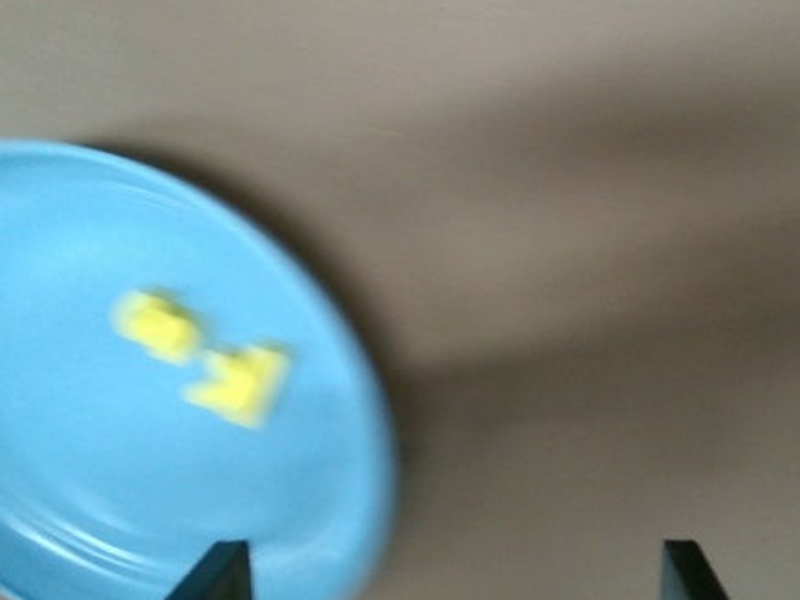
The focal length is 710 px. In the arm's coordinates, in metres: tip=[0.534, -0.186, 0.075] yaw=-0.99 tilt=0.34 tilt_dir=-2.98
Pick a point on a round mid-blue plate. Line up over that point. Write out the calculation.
Round mid-blue plate: pixel (22, 449)
Going straight down, the gripper lands at: (506, 384)
Error right in the image ≈ -0.184 m
Error up in the image ≈ -0.034 m
Image right, in the arm's axes = (cos(yaw), sin(yaw)) = (cos(-0.99), sin(-0.99)) = (0.549, -0.836)
Image up, in the arm's axes = (-sin(yaw), cos(yaw)) = (0.836, 0.549)
Move = error right * image right + error up * image up = -0.184 * (0.549, -0.836) + (-0.034) * (0.836, 0.549) = (-0.129, 0.135) m
Goal = tip + move = (0.534, -0.186) + (-0.129, 0.135) = (0.405, -0.051) m
Length of the move = sqrt((-0.129)^2 + 0.135^2) = 0.187 m
Lined up already (within 0.02 m)? 0.187 >= 0.02, so no
